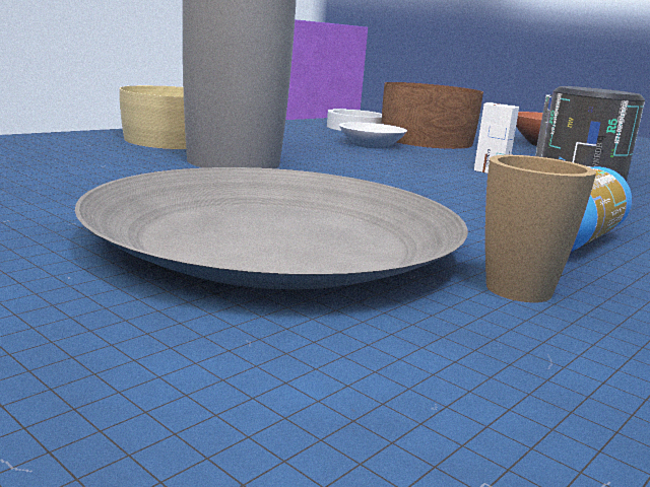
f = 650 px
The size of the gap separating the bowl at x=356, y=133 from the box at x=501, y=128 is 12.3cm.
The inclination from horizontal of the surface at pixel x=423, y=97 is 90°.
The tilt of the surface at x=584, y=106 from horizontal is 90°.
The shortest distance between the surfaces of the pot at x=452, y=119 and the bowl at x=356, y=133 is 1.2cm.
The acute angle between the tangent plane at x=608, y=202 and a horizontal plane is 66°.
